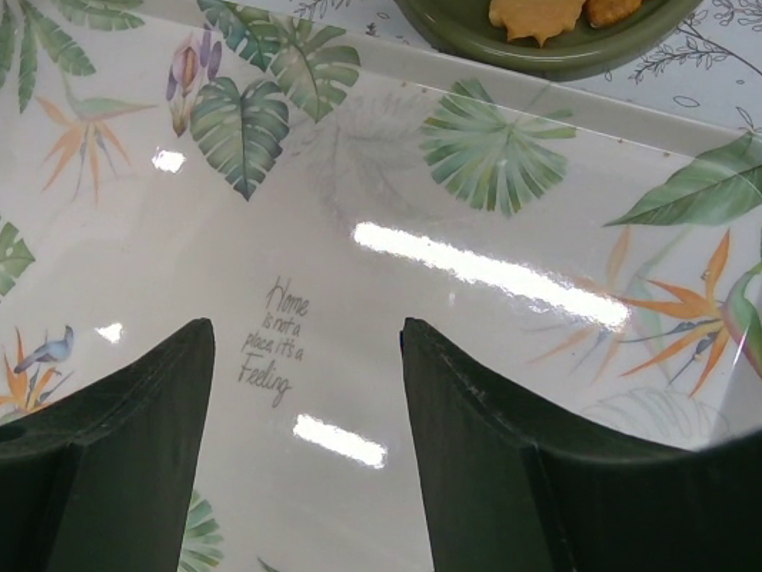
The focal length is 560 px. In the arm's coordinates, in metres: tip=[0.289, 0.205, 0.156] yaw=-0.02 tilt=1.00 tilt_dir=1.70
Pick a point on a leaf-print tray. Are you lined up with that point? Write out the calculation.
Leaf-print tray: pixel (326, 196)
Spot straight below the gripper: (370, 328)
Error right in the picture ≈ -0.021 m
Error up in the picture ≈ 0.067 m
Picture right, in the arm's axes = (cos(yaw), sin(yaw)) = (cos(-0.02), sin(-0.02)) = (1.000, -0.020)
Picture up, in the arm's axes = (-sin(yaw), cos(yaw)) = (0.020, 1.000)
Move = error right × picture right + error up × picture up = -0.021 × (1.000, -0.020) + 0.067 × (0.020, 1.000) = (-0.020, 0.067) m
Target = tip + move = (0.289, 0.205) + (-0.020, 0.067) = (0.269, 0.272) m
Distance to move = √((-0.020)² + 0.067²) = 0.070 m
Lined up (within 0.02 m)? 0.070 ≥ 0.02, so no
